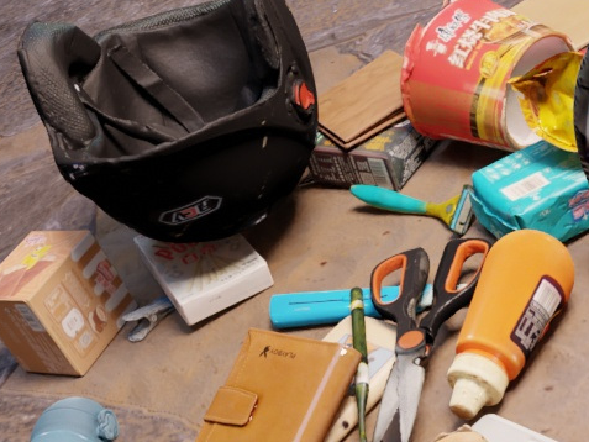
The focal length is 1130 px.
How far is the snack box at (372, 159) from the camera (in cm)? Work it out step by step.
Edges: (314, 148), (433, 151)
Physical span ≈ 11.5 cm
Span in pixels = √((433 - 314)² + (151 - 148)²) = 119 px
Depth = focal length · physical span / span in pixels = 1130 · 11.5 / 119 = 109.2 cm
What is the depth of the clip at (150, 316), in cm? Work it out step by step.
Edges: (122, 326), (171, 302)
Physical span ≈ 4.9 cm
Span in pixels = √((171 - 122)² + (326 - 302)²) = 55 px
Depth = focal length · physical span / span in pixels = 1130 · 4.9 / 55 = 100.7 cm
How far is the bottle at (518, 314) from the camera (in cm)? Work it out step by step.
Edges: (535, 230), (469, 421)
Physical span ≈ 14.2 cm
Span in pixels = √((535 - 469)² + (421 - 230)²) = 202 px
Depth = focal length · physical span / span in pixels = 1130 · 14.2 / 202 = 79.4 cm
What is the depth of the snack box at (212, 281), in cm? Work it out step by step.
Edges: (134, 239), (272, 284)
Physical span ≈ 13.3 cm
Span in pixels = √((272 - 134)² + (284 - 239)²) = 145 px
Depth = focal length · physical span / span in pixels = 1130 · 13.3 / 145 = 103.6 cm
